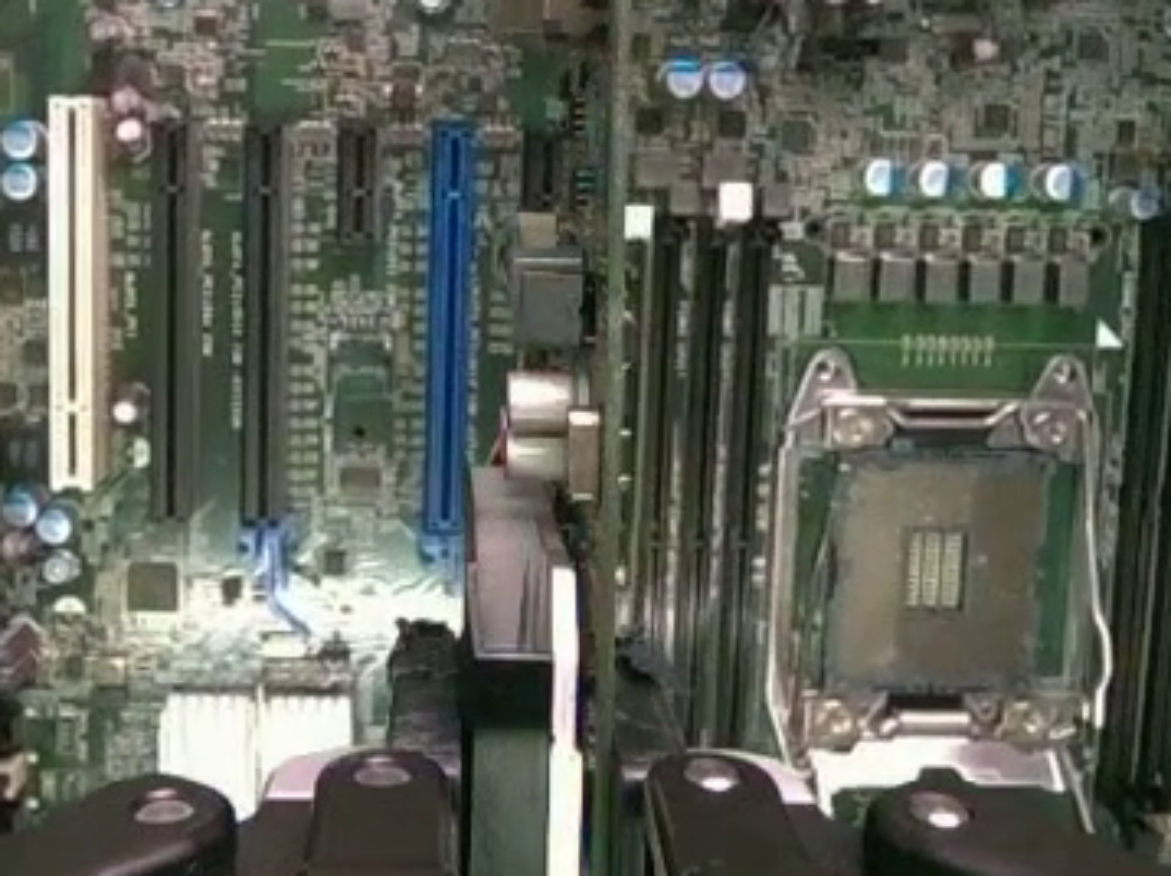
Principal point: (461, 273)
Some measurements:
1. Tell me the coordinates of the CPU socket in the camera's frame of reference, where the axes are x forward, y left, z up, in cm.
30.1, -11.2, -7.0
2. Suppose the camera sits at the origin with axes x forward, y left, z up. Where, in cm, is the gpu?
12.6, -0.5, -4.2
